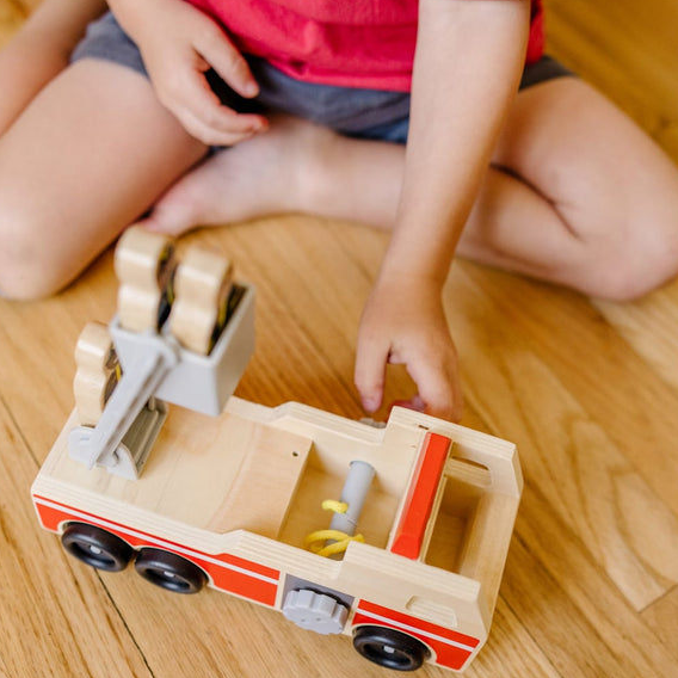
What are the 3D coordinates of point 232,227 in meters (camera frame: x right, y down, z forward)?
(-0.10, -0.10, 0.80)

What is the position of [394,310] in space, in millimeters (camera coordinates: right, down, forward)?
(41, -21, 636)

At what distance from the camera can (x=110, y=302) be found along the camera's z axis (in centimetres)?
73

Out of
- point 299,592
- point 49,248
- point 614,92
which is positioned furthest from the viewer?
point 614,92

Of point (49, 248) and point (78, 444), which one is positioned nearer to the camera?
point (78, 444)

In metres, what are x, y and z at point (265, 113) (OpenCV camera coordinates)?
(-0.07, -0.21, 0.81)

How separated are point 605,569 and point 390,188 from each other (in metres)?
0.37

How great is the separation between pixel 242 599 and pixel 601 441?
0.32 m

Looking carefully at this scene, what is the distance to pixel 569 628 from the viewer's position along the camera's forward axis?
621 mm

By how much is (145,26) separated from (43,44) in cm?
18

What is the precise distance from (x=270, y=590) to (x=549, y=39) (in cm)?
74

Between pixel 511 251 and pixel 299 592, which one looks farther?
pixel 511 251

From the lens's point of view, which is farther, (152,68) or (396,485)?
(152,68)

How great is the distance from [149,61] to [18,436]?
319mm

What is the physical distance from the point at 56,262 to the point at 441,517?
1.22 feet

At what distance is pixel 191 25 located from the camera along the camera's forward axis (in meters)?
0.68

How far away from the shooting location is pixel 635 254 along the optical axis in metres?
0.74

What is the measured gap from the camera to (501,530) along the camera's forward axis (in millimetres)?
561

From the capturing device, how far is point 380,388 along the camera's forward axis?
0.63m

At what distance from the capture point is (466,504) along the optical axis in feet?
1.98

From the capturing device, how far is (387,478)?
1.90ft

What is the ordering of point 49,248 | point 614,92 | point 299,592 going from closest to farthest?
point 299,592 < point 49,248 < point 614,92

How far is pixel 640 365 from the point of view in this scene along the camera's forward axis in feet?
2.50
